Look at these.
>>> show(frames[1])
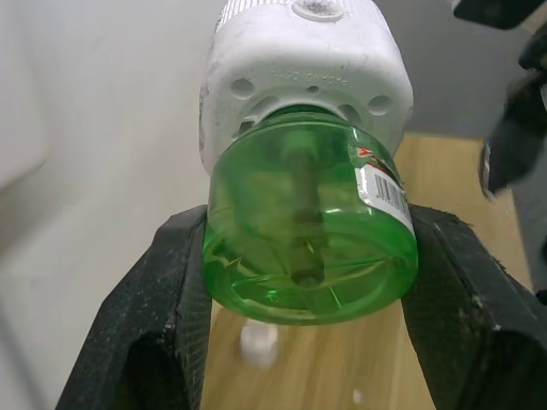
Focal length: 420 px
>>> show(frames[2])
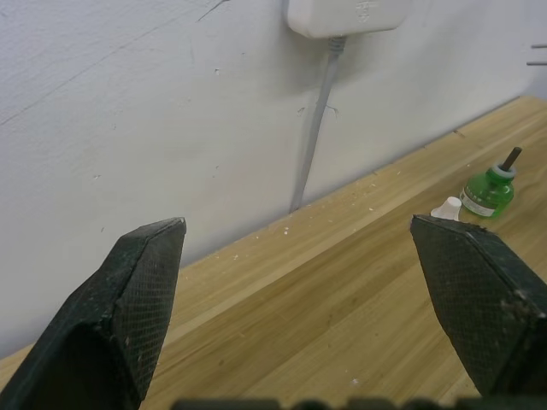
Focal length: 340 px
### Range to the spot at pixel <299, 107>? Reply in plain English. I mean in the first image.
The spot at pixel <299, 107> sits 9.5 cm from the camera.

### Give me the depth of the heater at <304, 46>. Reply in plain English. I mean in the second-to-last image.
Measured from the camera, the heater at <304, 46> is 8.8 cm away.

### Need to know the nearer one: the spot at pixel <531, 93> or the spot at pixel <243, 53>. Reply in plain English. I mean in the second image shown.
Of the spot at pixel <531, 93> and the spot at pixel <243, 53>, the one in front from the camera's view is the spot at pixel <243, 53>.

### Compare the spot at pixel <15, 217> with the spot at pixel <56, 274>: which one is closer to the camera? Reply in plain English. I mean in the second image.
Comparing the spot at pixel <15, 217> and the spot at pixel <56, 274>, the smaller distance from the camera belongs to the spot at pixel <15, 217>.

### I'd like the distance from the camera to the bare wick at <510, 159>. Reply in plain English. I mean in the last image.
The bare wick at <510, 159> sits 32.4 cm from the camera.

